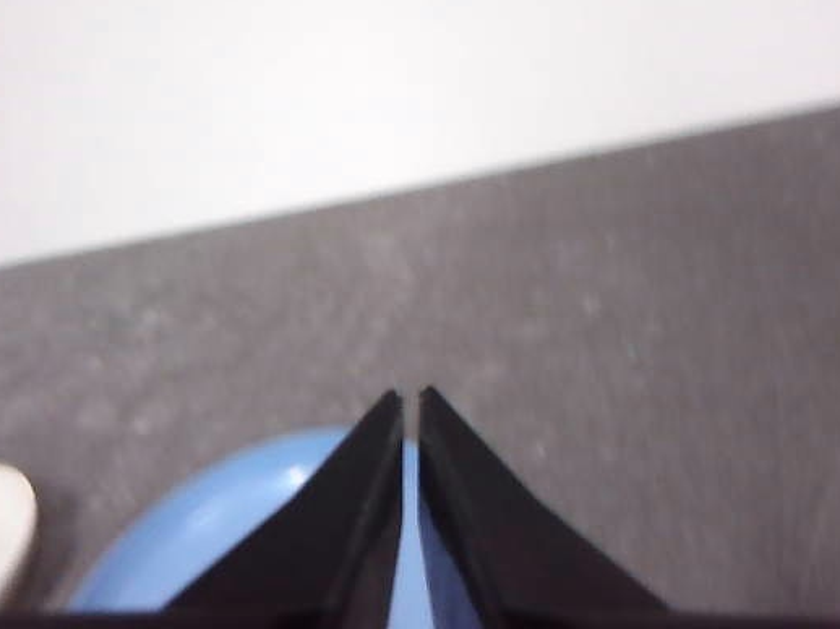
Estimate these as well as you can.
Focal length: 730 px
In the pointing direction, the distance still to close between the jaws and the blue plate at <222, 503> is 21.8 centimeters.
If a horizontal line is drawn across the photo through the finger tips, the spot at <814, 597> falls below it.
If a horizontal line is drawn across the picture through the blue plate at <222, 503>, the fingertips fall above it.
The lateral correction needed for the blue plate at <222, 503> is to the left.
